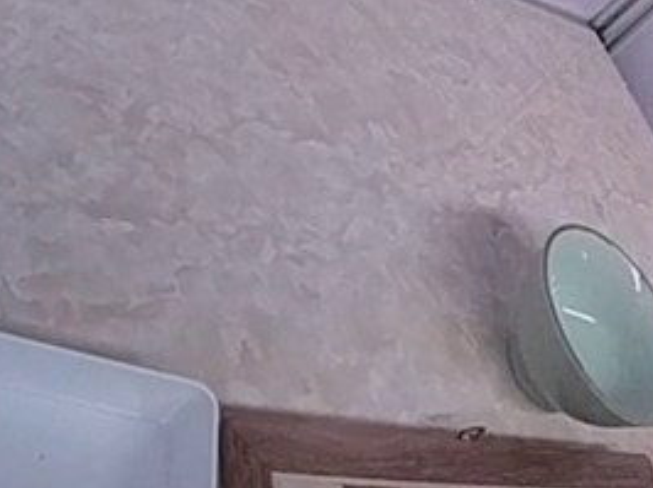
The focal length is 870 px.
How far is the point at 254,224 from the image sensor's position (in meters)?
0.428

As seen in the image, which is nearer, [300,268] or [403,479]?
[403,479]

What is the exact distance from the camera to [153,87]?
43.9cm

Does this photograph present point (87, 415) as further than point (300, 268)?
No

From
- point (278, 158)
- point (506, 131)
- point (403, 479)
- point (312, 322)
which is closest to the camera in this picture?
point (403, 479)

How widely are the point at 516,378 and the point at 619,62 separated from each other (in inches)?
22.54

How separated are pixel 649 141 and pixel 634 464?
0.416 m

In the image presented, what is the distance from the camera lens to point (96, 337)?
341 mm

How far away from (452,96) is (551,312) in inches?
9.07

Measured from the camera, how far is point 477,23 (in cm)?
70.5

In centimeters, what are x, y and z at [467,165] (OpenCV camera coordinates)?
(9.4, -5.2, 56.9)

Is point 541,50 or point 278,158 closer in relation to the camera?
point 278,158

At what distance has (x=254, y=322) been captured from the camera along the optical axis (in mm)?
394

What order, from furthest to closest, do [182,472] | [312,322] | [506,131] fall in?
1. [506,131]
2. [312,322]
3. [182,472]

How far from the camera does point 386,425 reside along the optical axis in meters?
0.407

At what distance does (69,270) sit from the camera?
1.152 feet

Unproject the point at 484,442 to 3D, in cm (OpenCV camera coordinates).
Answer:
(7.7, 9.3, 40.3)

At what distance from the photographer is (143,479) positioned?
1.029 ft

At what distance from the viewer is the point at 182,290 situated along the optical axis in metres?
0.379

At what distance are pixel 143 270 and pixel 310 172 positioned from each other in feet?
0.433

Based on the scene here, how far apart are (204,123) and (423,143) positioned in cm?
16.5

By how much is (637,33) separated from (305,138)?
0.584 m

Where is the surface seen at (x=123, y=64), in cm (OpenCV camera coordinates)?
(-10.3, -9.4, 43.6)
